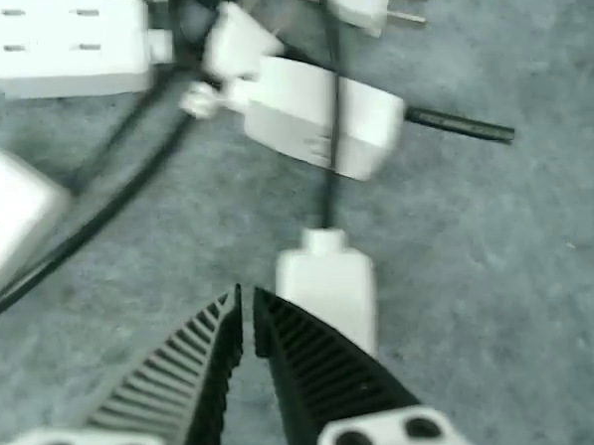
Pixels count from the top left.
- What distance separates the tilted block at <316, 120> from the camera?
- Its depth is about 0.152 meters.
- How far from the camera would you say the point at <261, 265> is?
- 0.168 meters or so.
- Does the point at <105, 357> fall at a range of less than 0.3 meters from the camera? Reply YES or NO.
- YES
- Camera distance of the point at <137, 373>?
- It's roughly 0.088 meters from the lens.
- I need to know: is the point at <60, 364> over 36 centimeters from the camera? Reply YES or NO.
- NO
